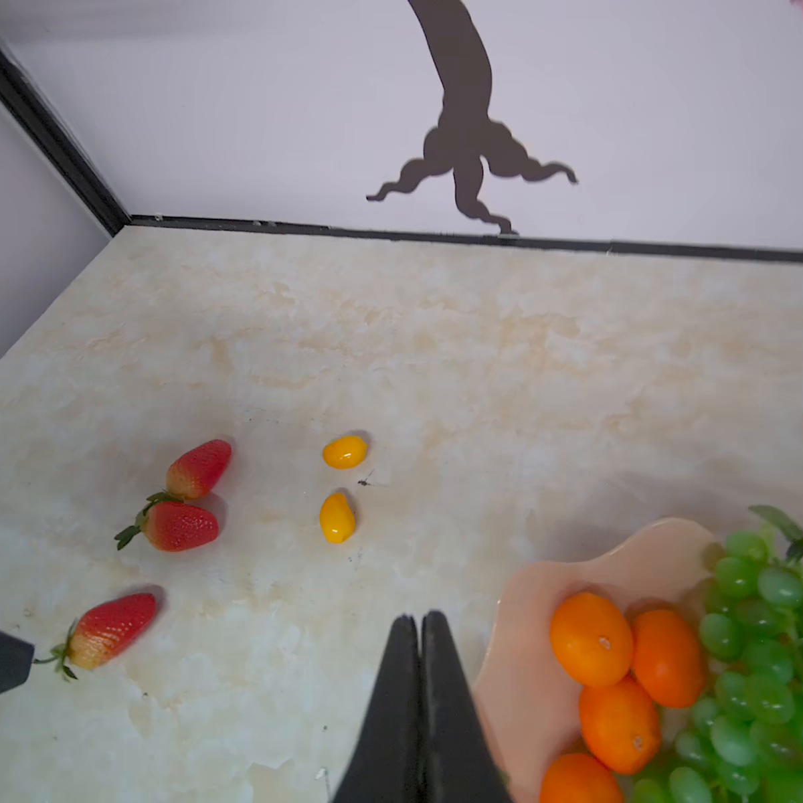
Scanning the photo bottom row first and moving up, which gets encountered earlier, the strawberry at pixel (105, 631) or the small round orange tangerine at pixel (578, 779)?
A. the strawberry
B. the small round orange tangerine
B. the small round orange tangerine
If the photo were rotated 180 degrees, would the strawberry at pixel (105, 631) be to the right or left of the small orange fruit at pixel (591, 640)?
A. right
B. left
A. right
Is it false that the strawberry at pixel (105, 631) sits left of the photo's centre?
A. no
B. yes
A. no
